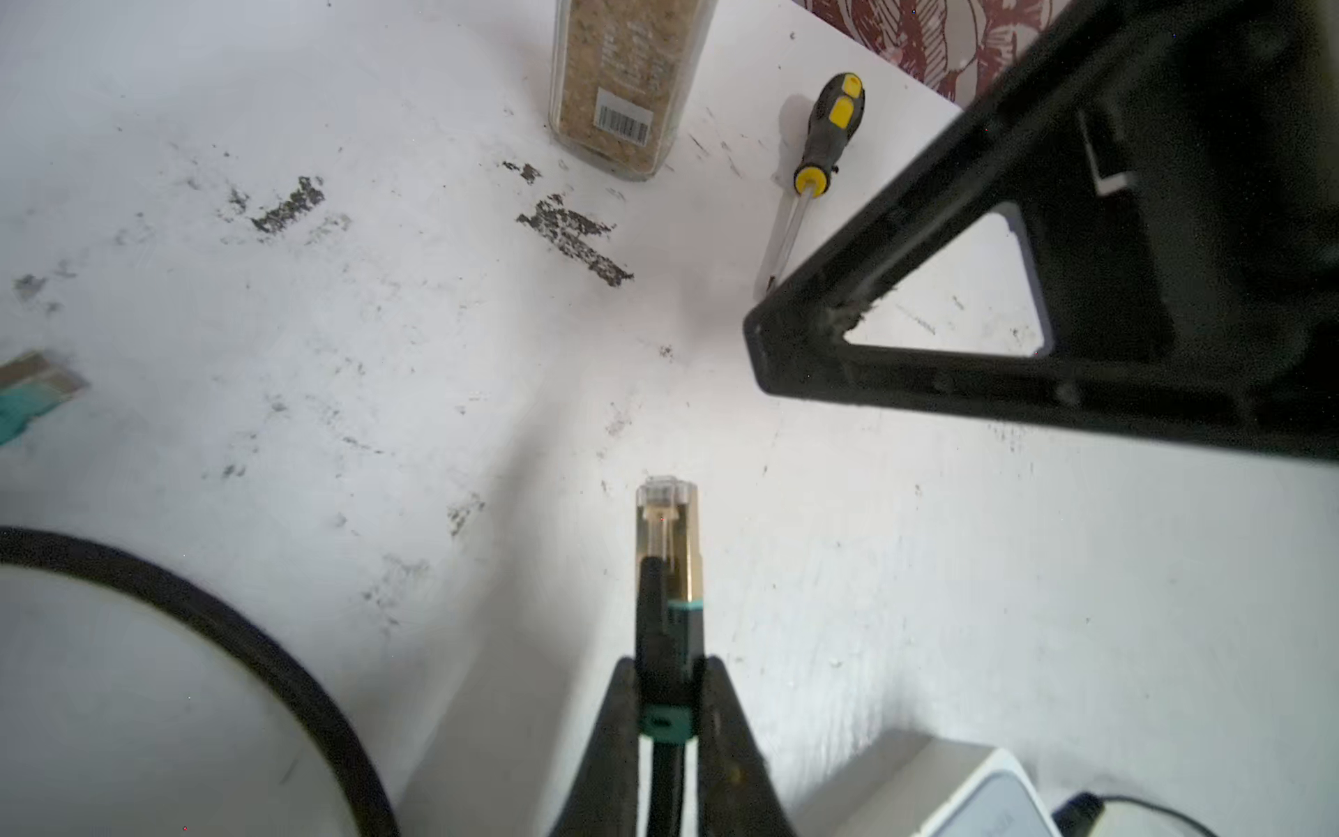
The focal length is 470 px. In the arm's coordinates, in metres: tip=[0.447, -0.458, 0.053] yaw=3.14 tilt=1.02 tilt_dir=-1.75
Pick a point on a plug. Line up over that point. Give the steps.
Plug: at (667, 529)
Where the gripper would land: (663, 680)
Gap right in the image ≈ -0.004 m
Gap up in the image ≈ 0.024 m
Image right, in the arm's axes = (cos(yaw), sin(yaw)) = (cos(3.14), sin(3.14)) = (-1.000, 0.002)
Image up, in the arm's axes = (-sin(yaw), cos(yaw)) = (-0.002, -1.000)
Move = gap right * image right + gap up * image up = -0.004 * (-1.000, 0.002) + 0.024 * (-0.002, -1.000) = (0.004, -0.024) m
Target = tip + move = (0.447, -0.458) + (0.004, -0.024) = (0.451, -0.482) m
Distance to move = sqrt(0.004^2 + (-0.024)^2) = 0.024 m
Lined up to begin with (within 0.02 m)? 0.024 >= 0.02, so no
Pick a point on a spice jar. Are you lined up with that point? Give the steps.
Spice jar: at (623, 79)
Where the gripper would land: (663, 680)
Gap right in the image ≈ -0.016 m
Gap up in the image ≈ 0.180 m
Image right, in the arm's axes = (cos(yaw), sin(yaw)) = (cos(3.14), sin(3.14)) = (-1.000, 0.002)
Image up, in the arm's axes = (-sin(yaw), cos(yaw)) = (-0.002, -1.000)
Move = gap right * image right + gap up * image up = -0.016 * (-1.000, 0.002) + 0.180 * (-0.002, -1.000) = (0.016, -0.180) m
Target = tip + move = (0.447, -0.458) + (0.016, -0.180) = (0.463, -0.638) m
Distance to move = sqrt(0.016^2 + (-0.180)^2) = 0.181 m
Lined up (within 0.02 m)? 0.181 >= 0.02, so no
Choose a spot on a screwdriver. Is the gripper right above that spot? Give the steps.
Screwdriver: at (818, 159)
Where the gripper would land: (663, 680)
Gap right in the image ≈ 0.083 m
Gap up in the image ≈ 0.207 m
Image right, in the arm's axes = (cos(yaw), sin(yaw)) = (cos(3.14), sin(3.14)) = (-1.000, 0.002)
Image up, in the arm's axes = (-sin(yaw), cos(yaw)) = (-0.002, -1.000)
Move = gap right * image right + gap up * image up = 0.083 * (-1.000, 0.002) + 0.207 * (-0.002, -1.000) = (-0.083, -0.207) m
Target = tip + move = (0.447, -0.458) + (-0.083, -0.207) = (0.364, -0.665) m
Distance to move = sqrt((-0.083)^2 + (-0.207)^2) = 0.223 m
Lined up (within 0.02 m)? 0.223 >= 0.02, so no
